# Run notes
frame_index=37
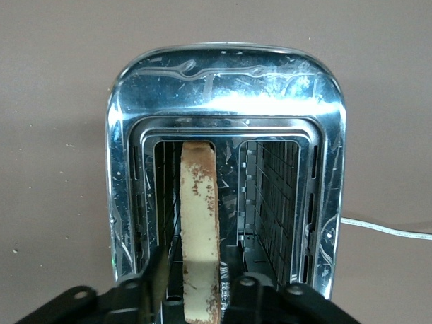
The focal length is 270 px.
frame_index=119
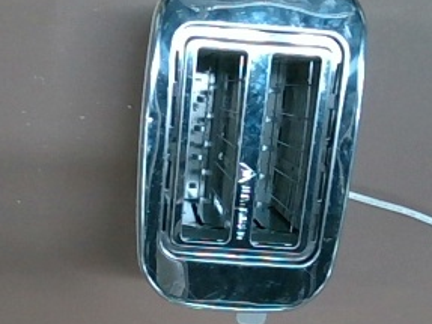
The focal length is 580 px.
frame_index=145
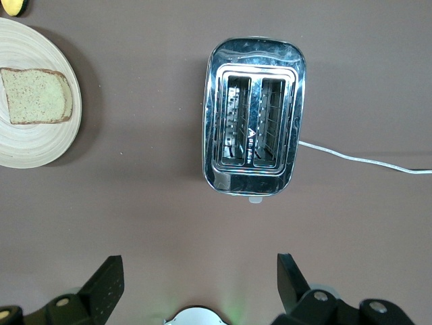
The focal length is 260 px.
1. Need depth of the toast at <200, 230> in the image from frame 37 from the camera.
around 13.4cm
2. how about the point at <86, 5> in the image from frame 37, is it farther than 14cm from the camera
yep
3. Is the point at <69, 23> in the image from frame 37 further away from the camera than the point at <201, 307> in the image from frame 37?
yep
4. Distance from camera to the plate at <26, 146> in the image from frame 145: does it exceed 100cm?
nope
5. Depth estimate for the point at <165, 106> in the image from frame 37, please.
around 15.7cm
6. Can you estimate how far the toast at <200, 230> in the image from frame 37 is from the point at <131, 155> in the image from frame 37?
around 6.5cm
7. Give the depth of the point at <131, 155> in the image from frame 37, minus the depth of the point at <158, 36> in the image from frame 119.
-24.4cm
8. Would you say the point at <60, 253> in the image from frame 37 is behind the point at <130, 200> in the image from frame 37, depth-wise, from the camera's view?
yep
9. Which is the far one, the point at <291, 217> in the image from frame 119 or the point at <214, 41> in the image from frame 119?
the point at <291, 217> in the image from frame 119
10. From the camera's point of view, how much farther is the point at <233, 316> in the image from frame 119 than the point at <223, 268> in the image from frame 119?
around 19.3cm
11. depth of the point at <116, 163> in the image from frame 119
around 59.3cm
